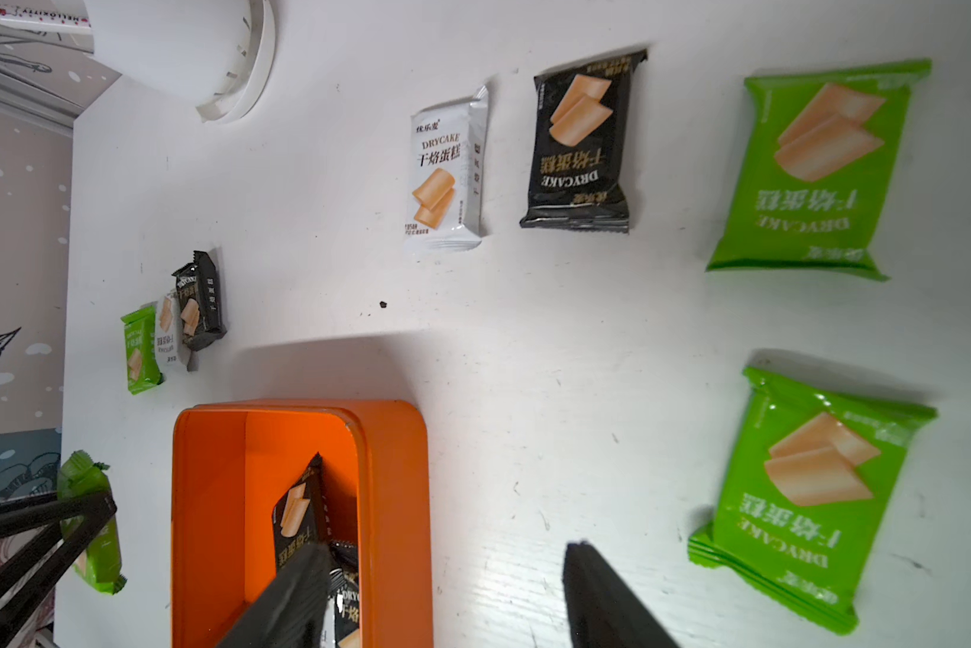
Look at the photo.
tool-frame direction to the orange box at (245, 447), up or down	down
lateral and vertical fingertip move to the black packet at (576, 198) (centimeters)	right by 6; up by 6
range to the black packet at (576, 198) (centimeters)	19
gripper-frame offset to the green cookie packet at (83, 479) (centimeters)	left by 20; down by 8; forward by 10
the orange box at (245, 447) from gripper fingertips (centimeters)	30
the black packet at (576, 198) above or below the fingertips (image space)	above
